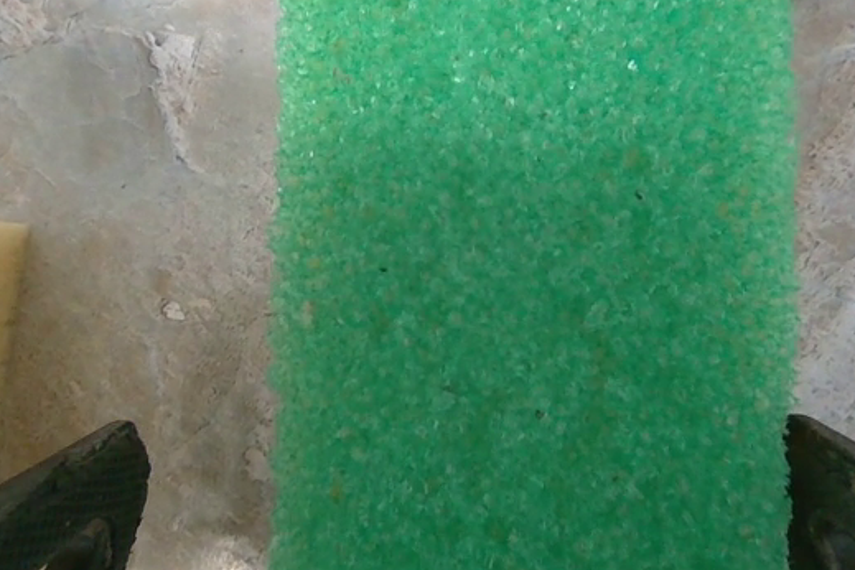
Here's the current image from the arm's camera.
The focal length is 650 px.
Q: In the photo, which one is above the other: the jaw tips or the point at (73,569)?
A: the jaw tips
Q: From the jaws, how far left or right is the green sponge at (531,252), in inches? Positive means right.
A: 0.4
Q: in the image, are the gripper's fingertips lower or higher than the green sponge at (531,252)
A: lower
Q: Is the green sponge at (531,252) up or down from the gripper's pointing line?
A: up
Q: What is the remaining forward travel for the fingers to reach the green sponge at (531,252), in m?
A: 0.016
